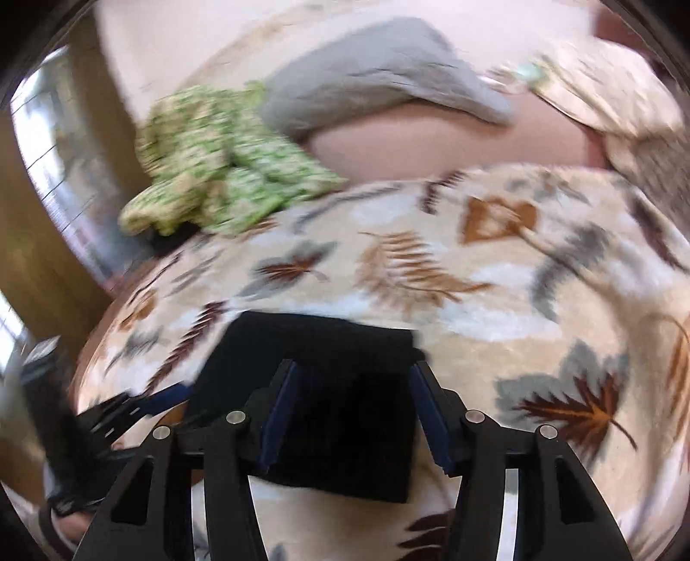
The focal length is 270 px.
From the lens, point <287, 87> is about 0.463 m away.
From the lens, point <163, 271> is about 0.575 m away.
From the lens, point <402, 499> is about 0.140 m away.
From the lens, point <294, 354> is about 0.216 m away.
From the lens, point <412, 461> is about 0.157 m away.
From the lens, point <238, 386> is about 0.202 m away.
